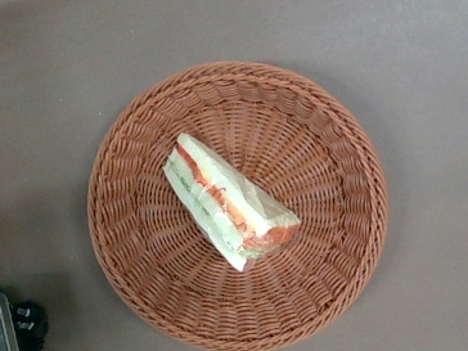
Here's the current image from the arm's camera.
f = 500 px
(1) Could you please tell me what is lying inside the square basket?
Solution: The basket is actually round, and a wrapped sandwich is lying inside it.
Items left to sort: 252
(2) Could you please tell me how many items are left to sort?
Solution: There are 252 items left to sort.
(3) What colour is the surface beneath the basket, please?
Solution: Greyish brown
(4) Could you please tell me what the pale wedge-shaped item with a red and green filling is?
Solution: It is a sandwich.
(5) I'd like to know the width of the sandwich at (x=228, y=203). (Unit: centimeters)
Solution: 6.1 centimetres.
